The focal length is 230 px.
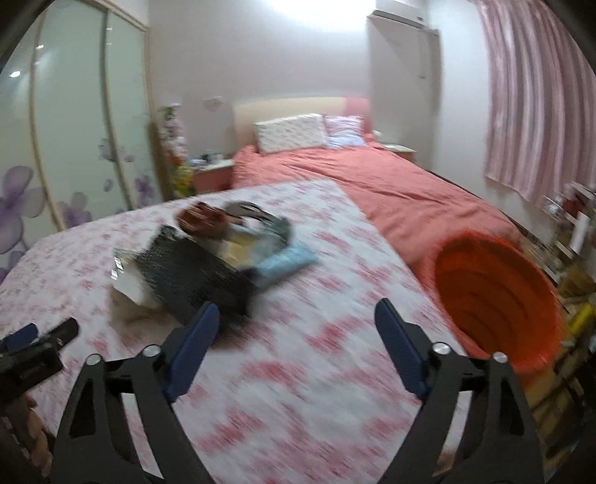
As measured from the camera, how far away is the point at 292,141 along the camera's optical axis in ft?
6.834

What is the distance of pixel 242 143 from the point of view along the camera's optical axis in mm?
2171

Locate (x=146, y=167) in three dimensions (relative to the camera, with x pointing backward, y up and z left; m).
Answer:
(-1.780, 0.718, 1.455)

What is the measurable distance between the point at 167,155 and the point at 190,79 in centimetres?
85.7

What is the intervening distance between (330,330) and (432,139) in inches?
134.62

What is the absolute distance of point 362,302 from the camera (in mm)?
259

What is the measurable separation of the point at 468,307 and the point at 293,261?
0.409 metres

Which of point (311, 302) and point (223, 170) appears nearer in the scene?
point (311, 302)

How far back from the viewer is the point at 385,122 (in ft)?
7.945

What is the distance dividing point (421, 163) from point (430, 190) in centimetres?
200.2

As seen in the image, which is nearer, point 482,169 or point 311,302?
point 311,302

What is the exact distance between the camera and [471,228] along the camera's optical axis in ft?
2.783

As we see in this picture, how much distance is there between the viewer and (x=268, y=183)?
1411 mm

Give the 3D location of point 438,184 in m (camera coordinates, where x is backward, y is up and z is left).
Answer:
(-1.329, 0.399, -0.955)

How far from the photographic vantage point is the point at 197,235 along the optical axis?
0.273 metres

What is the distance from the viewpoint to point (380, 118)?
2.385 m

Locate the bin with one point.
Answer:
(495, 290)

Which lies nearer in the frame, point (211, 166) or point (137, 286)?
point (137, 286)
